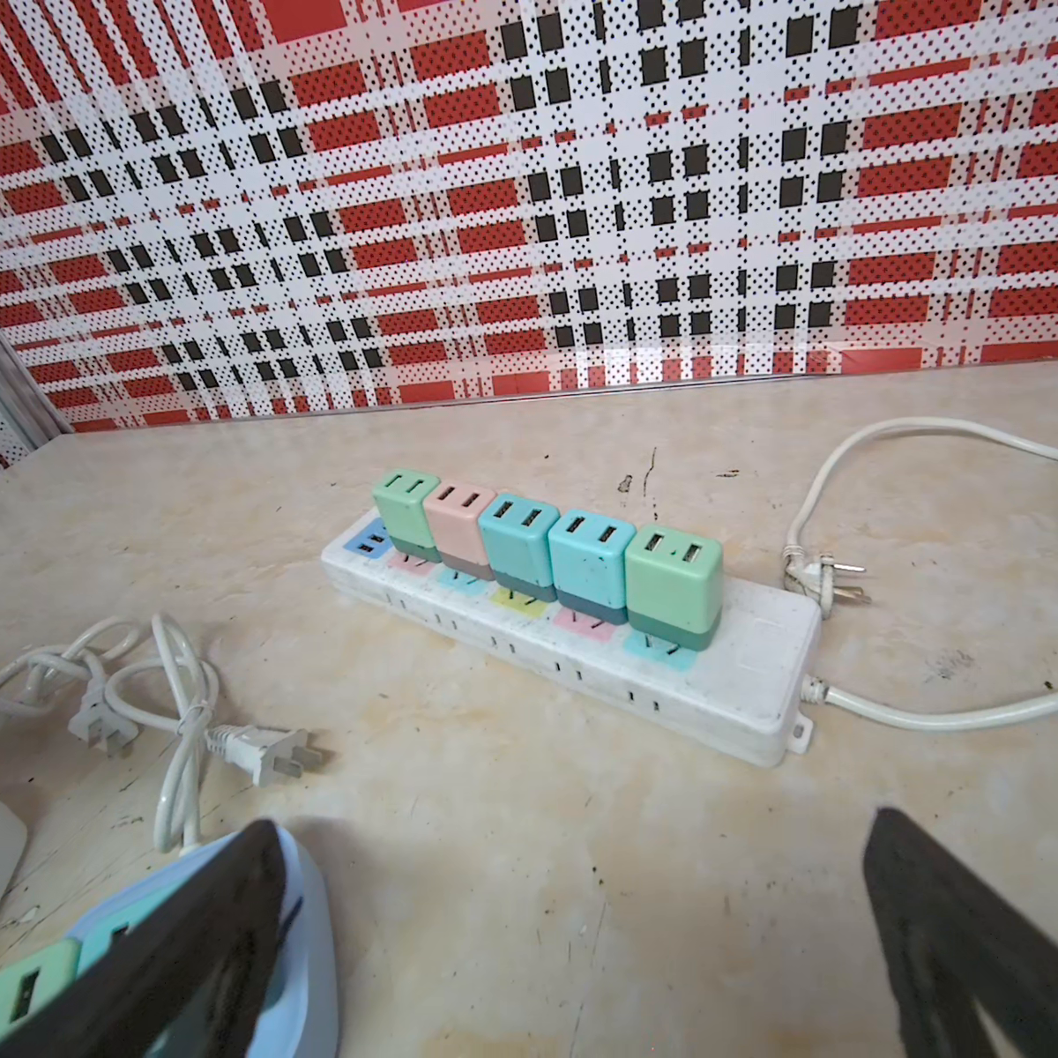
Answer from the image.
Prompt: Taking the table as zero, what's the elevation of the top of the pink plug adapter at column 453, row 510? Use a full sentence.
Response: The top of the pink plug adapter at column 453, row 510 is 7.7 cm above the table.

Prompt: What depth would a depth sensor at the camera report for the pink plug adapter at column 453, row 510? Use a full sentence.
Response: The camera sees the pink plug adapter at column 453, row 510 at a depth of 32.2 cm.

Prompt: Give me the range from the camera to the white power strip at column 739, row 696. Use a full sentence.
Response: The camera is separated from the white power strip at column 739, row 696 by 25.7 cm.

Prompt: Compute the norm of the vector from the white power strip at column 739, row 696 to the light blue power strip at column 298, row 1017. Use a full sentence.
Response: In the real scene, the white power strip at column 739, row 696 and the light blue power strip at column 298, row 1017 are separated by 19.3 cm, point to point.

